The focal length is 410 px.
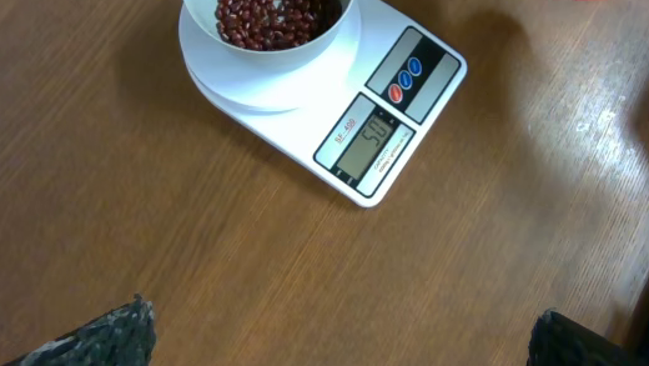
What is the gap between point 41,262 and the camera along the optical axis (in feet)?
1.07

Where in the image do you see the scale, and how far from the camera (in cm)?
[380,111], 32.2 cm

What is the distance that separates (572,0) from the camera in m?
0.36

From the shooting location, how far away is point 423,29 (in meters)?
0.34

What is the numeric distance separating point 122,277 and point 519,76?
0.37 m

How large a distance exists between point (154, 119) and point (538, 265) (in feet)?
1.11

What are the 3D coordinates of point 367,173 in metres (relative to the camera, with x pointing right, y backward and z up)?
(0.034, -0.314, 0.008)

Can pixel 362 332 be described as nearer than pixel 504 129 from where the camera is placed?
Yes

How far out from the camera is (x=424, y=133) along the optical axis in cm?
32.3

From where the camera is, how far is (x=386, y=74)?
1.074ft

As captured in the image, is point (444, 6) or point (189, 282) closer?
point (189, 282)

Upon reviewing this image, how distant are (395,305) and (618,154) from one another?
229 millimetres

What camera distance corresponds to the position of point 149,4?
0.38 m

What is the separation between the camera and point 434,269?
1.024ft

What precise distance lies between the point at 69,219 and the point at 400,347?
0.28 meters

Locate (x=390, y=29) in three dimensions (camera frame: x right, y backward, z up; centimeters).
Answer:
(5.5, -33.4, 12.7)

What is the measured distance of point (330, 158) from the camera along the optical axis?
31.4 cm

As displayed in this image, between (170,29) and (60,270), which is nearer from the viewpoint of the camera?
(60,270)
